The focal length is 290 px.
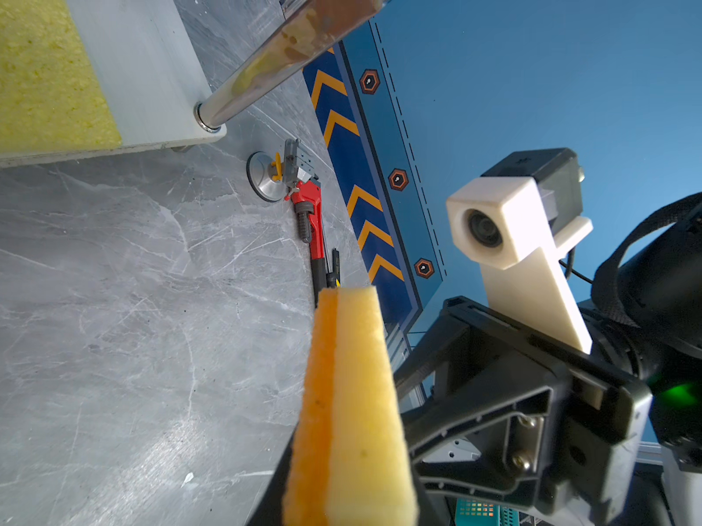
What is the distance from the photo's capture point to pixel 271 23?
1.764ft

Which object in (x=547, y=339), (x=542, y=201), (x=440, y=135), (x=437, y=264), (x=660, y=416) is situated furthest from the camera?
(x=437, y=264)

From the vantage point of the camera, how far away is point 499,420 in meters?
0.124

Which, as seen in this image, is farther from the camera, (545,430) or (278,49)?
(278,49)

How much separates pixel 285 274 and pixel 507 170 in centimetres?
37.8

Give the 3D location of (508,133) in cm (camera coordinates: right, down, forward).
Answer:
(28.2, -21.9, 53.2)

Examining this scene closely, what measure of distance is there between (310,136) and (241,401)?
45.3 cm

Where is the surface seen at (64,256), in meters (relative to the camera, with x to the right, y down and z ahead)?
(-0.247, -0.005, 0.248)

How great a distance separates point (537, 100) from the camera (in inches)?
19.66

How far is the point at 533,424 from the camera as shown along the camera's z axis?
128 millimetres

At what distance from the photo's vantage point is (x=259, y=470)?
37.0 cm

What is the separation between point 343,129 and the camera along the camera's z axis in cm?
66.4

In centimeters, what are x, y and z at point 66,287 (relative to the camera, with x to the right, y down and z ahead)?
(-24.3, 2.0, 24.6)

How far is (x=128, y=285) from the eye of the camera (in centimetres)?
28.4

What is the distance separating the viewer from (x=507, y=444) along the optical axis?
13.7 centimetres

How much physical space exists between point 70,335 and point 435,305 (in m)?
0.635

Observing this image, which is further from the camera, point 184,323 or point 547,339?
point 184,323

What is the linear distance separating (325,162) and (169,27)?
342mm

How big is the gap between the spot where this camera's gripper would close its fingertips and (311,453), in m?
0.044

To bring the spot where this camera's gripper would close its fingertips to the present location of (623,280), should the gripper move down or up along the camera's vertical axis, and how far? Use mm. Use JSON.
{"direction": "up", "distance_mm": 40}

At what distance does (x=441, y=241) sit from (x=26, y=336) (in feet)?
2.052

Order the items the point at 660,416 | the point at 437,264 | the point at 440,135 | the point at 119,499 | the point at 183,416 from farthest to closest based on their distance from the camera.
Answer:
the point at 437,264
the point at 440,135
the point at 183,416
the point at 119,499
the point at 660,416

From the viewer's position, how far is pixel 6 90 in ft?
0.579

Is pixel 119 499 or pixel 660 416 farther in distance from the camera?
pixel 119 499

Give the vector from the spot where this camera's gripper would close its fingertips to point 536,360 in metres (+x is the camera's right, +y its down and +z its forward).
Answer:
(0.085, -0.009, 0.039)

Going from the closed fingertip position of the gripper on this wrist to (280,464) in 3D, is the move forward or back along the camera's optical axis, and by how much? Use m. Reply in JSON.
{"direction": "back", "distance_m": 0.025}

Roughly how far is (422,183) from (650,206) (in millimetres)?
363
